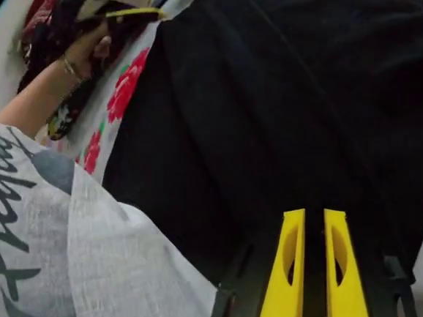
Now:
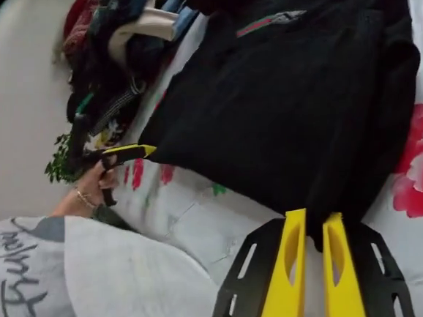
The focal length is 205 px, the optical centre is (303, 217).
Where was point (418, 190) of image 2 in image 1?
out of view
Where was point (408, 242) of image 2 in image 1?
out of view
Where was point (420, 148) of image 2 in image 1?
out of view
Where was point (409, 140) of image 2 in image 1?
out of view
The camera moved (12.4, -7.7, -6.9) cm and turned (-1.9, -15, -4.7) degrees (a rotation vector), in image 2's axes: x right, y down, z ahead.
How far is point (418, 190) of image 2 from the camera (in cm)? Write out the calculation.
Same point in image 1: out of view, so can't triangulate
Depth by eye ≈ 19.2 cm
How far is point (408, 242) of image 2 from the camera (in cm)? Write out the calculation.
Same point in image 1: out of view, so can't triangulate
Depth by eye ≈ 19.3 cm
